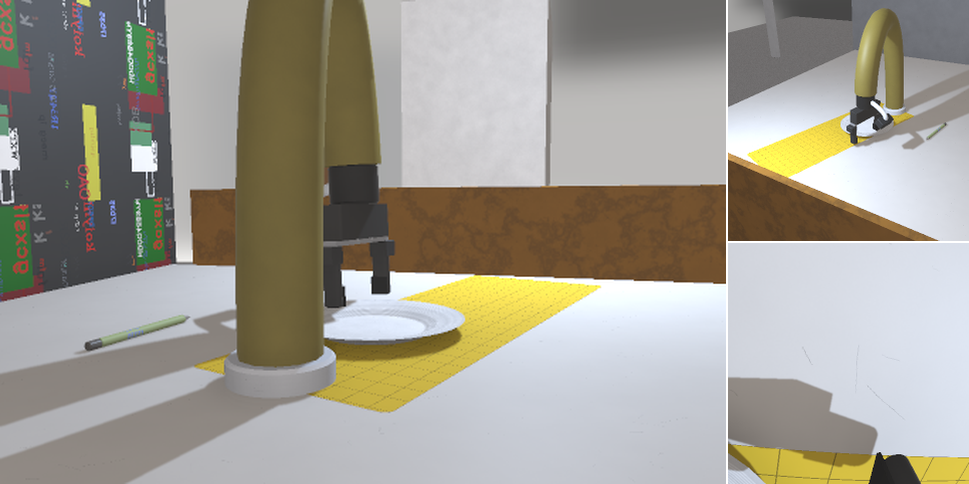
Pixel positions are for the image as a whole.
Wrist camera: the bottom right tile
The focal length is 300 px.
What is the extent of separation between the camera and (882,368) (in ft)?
0.366

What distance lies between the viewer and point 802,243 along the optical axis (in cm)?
8.8

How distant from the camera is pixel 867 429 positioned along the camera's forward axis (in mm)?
123

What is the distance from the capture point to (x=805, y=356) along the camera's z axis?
104 mm

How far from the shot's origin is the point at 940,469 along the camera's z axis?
142mm
